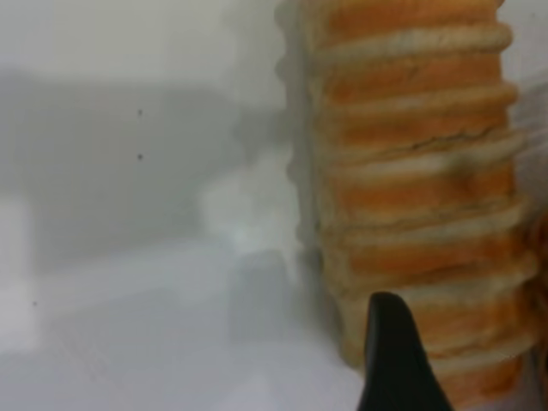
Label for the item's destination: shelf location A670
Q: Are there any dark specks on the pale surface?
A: Yes, a few.
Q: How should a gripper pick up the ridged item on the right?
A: Gently, without squashing it.
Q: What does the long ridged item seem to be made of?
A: It looks like baked or grilled dough, such as bread or pastry.
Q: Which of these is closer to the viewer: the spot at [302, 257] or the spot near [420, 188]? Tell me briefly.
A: That's the spot near [420, 188].
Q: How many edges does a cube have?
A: Twelve edges.
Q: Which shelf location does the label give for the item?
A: A670
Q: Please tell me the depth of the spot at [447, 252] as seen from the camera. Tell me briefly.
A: The depth is 13.8 centimetres.
